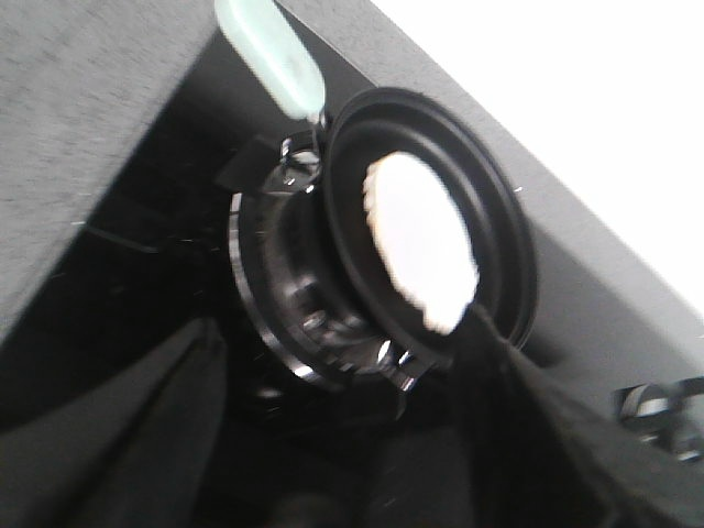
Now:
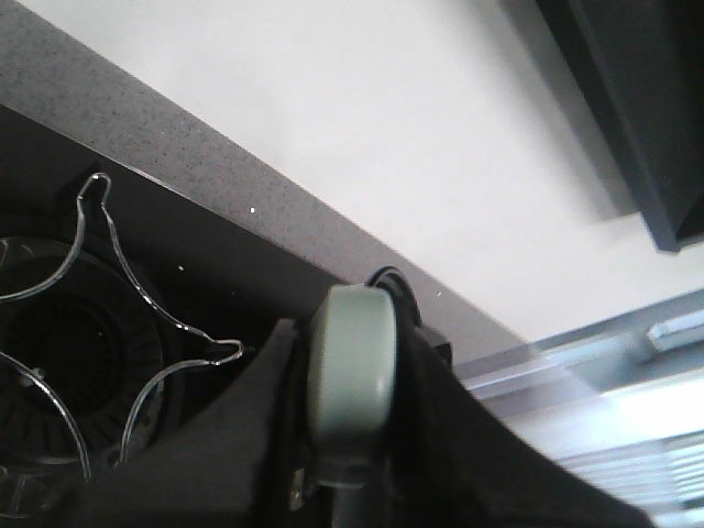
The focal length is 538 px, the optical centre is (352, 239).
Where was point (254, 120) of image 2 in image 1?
[532, 105]
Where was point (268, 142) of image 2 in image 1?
[541, 130]
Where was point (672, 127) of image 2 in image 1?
out of view
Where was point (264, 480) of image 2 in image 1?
on the gripper
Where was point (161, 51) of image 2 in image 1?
[462, 34]
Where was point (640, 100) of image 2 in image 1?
out of view
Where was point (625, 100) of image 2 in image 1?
out of view
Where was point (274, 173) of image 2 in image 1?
[540, 164]
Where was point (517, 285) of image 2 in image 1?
out of view
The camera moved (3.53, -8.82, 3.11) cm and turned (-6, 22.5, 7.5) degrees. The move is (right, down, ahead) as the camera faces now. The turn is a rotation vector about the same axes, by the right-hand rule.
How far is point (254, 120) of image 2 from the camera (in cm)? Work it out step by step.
Same point in image 1: (532, 105)
Lens distortion: small
Corrected for the turn = (532, 105) rotated by (6, -22.5, -7.5) degrees = (295, 42)
Shift in y = 42 - 120 = -78 px
Pixels from centre = 42 - 239 = -197 px
Depth = (focal length * move down - pixels from centre * move ahead) / shift = (538 * (-8.82) - (-197) * 3.11) / (-78) = (-4745.16 - (-612.67)) / (-78) = -4132.49 / (-78) = 53.0 cm
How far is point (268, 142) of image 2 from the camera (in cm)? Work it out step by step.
Same point in image 1: (541, 130)
Lens distortion: small
Corrected for the turn = (541, 130) rotated by (6, -22.5, -7.5) degrees = (306, 67)
Shift in y = 67 - 142 = -75 px
Pixels from centre = 67 - 239 = -172 px
Depth = (focal length * move down - pixels from centre * move ahead) / shift = (538 * (-8.82) - (-172) * 3.11) / (-75) = (-4745.16 - (-534.92)) / (-75) = -4210.24 / (-75) = 56.1 cm
